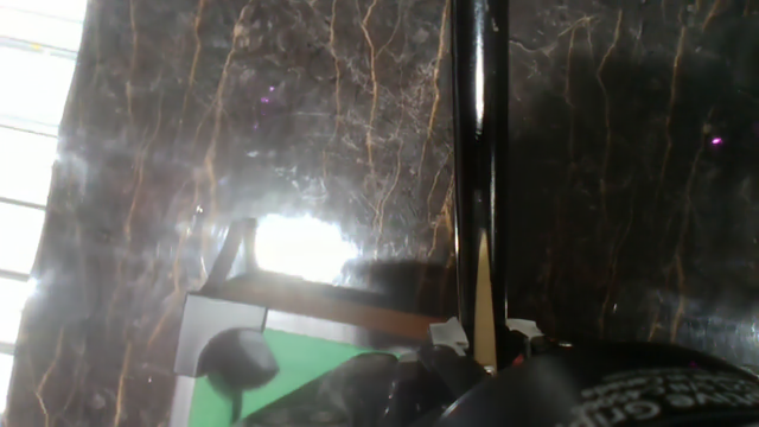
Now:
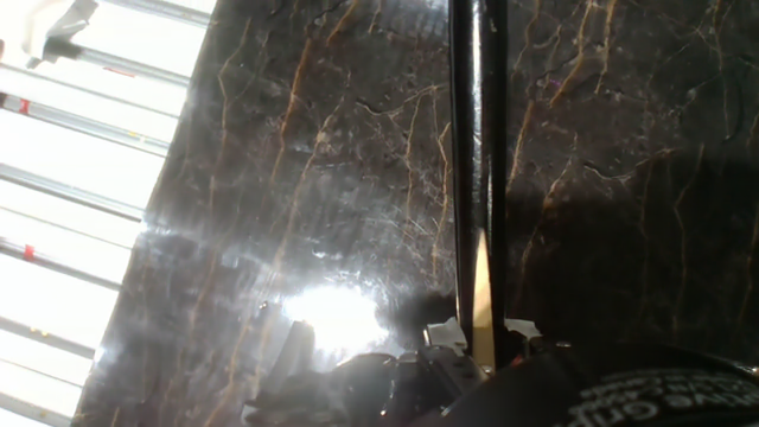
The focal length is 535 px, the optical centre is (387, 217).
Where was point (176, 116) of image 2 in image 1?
[80, 22]
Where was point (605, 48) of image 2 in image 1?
out of view
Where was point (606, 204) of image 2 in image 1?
[532, 77]
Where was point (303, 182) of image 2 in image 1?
[225, 79]
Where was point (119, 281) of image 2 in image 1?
[42, 202]
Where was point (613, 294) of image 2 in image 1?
[543, 165]
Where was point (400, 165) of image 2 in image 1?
[325, 54]
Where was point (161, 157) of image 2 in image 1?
[70, 67]
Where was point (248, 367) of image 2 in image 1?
[192, 271]
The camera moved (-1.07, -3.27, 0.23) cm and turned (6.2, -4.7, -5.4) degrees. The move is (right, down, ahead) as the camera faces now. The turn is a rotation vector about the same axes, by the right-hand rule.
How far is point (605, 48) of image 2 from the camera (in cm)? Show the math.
Match in image 1: out of view, so can't triangulate
Depth by eye ≈ 33.7 cm
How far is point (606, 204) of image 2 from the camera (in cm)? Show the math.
Match in image 1: (532, 77)
Lens distortion: small
Corrected for the turn = (532, 77) rotated by (-6.2, 4.7, 5.4) degrees = (587, 151)
Disparity in y = 151 − 204 = -53 px
Pixels from centre = 151 − 217 = -66 px
Depth = (focal length × move down − pixels from centre × move ahead) / disparity = (535 × (-3.27) − (-66) × 0.23) / (-53) = (-1749.45 − (-15.18)) / (-53) = -1734.27 / (-53) = 32.7 cm
